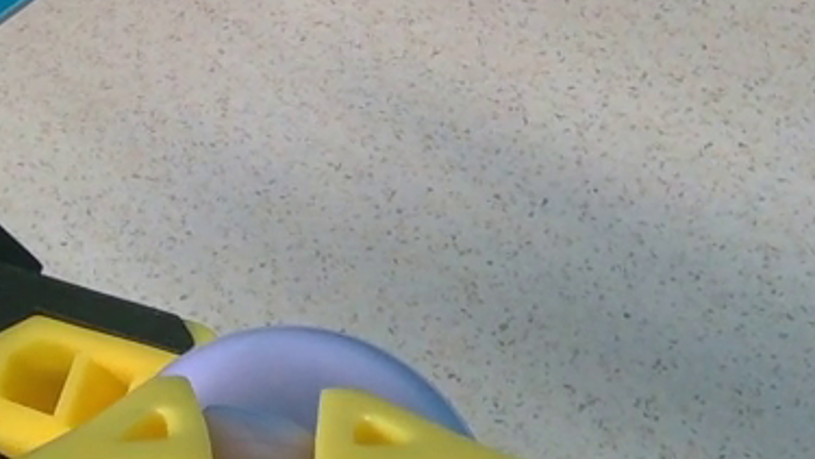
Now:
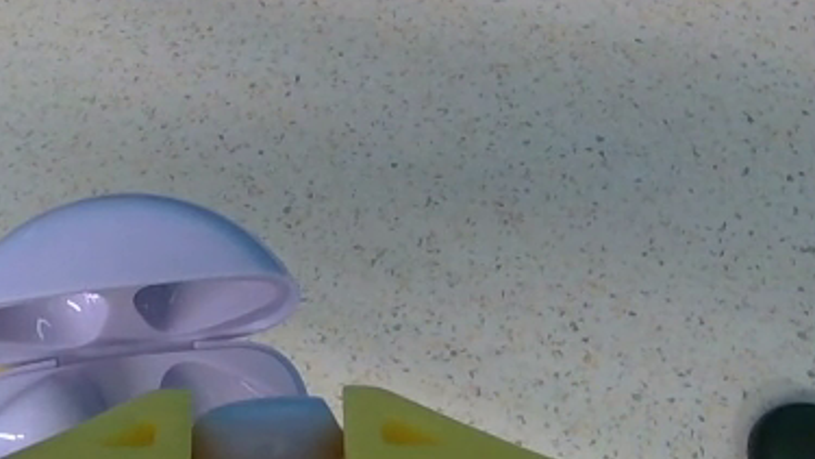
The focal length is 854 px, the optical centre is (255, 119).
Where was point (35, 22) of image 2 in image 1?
[303, 83]
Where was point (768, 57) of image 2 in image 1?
out of view
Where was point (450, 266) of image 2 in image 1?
[666, 439]
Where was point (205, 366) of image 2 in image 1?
moved
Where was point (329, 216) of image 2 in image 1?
[545, 346]
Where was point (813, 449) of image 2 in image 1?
out of view
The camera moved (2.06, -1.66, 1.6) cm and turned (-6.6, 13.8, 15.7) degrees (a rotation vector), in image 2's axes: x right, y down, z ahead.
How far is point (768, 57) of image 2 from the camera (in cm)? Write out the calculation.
In image 1: out of view, so can't triangulate
Depth by eye ≈ 46.4 cm
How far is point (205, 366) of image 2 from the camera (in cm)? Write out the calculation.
In image 1: it moved, so can't triangulate
Depth by eye ≈ 11.5 cm
